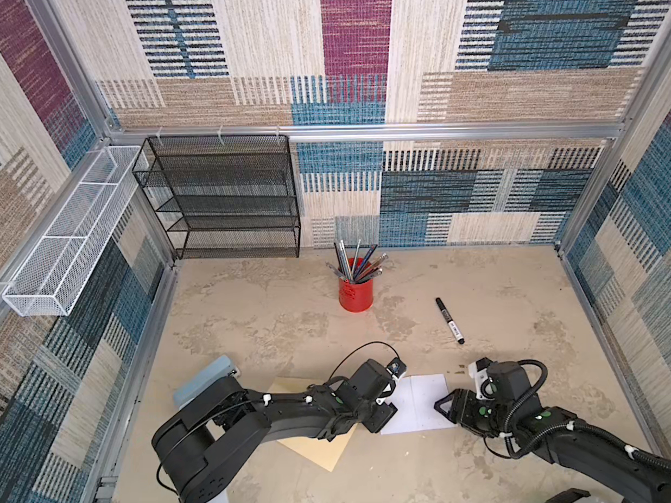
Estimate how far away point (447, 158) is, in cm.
104.7
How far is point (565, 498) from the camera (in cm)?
67.4
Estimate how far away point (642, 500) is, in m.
0.488
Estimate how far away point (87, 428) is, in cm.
87.5
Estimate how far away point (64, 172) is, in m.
0.822
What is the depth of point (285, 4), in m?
0.759
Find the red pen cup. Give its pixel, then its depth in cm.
(355, 295), 103.6 cm
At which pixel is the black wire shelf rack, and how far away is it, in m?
(213, 196), 1.105 m
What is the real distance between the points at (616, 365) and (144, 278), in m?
1.259
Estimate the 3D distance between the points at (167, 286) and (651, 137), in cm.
126.7
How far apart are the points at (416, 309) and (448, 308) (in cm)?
8.3
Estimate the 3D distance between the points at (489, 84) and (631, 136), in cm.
36.8
